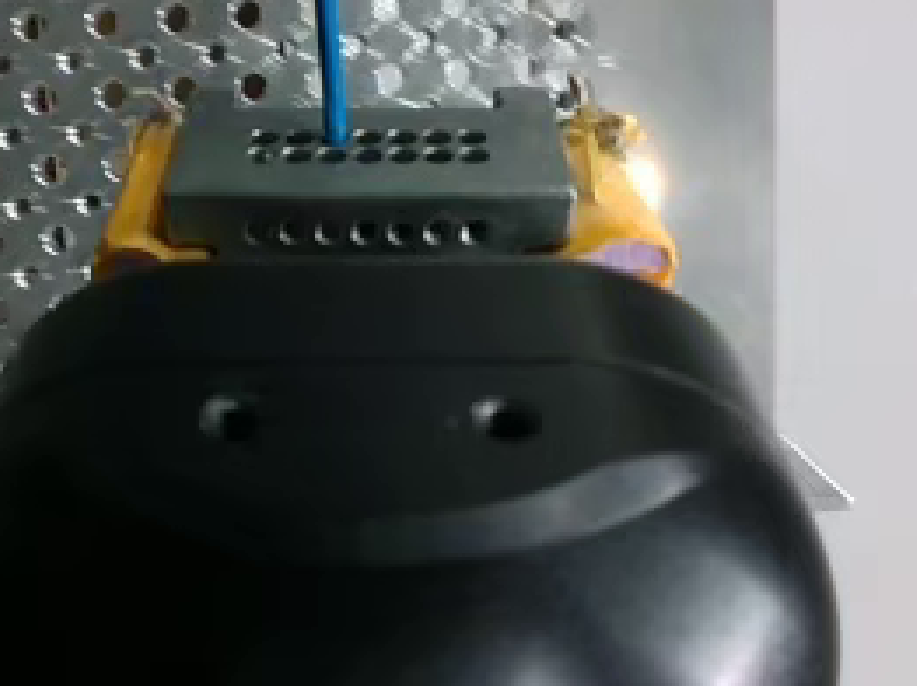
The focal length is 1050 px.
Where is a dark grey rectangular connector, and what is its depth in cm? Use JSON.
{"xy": [449, 183], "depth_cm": 12.1}
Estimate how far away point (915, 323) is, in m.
0.337
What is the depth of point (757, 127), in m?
0.311
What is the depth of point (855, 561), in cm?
35.7
